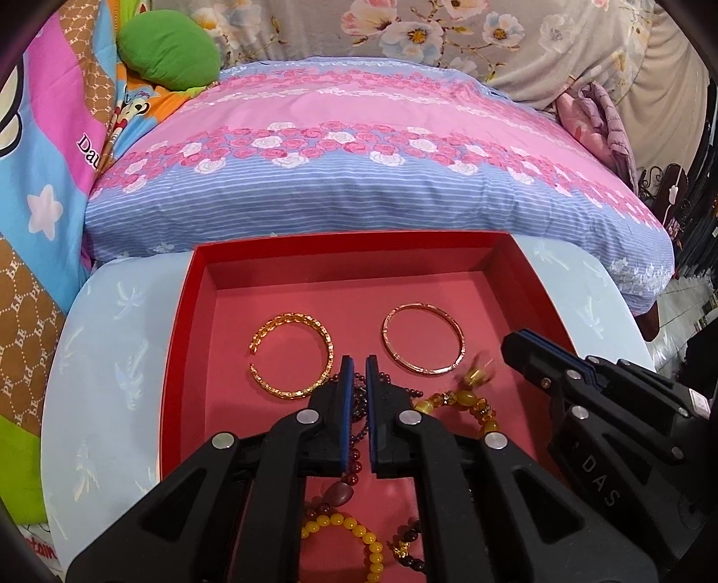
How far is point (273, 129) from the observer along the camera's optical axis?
31.0 cm

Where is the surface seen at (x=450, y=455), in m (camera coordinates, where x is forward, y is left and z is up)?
(0.060, -0.024, -0.043)

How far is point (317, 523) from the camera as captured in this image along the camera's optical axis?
11.0 centimetres

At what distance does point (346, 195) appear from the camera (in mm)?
257

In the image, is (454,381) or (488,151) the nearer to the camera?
(454,381)

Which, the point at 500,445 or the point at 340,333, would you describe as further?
the point at 340,333

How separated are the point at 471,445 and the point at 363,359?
11.4cm

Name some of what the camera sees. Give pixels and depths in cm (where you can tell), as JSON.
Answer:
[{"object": "dark bead string", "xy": [360, 403]}, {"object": "red tray", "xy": [179, 339], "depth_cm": 13.0}]

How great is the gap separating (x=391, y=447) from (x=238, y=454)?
1.72 inches

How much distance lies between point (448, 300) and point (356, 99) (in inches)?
16.71

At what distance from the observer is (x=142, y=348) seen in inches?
6.44

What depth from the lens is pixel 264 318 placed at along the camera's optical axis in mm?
189

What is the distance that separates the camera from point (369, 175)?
0.845 ft

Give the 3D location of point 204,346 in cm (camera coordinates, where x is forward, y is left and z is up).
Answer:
(16.3, 10.4, -3.7)

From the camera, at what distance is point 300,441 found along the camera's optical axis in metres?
0.069

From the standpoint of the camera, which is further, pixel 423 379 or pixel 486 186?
pixel 486 186

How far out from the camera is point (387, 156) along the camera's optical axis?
0.936 ft

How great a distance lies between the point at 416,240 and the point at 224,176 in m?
0.200
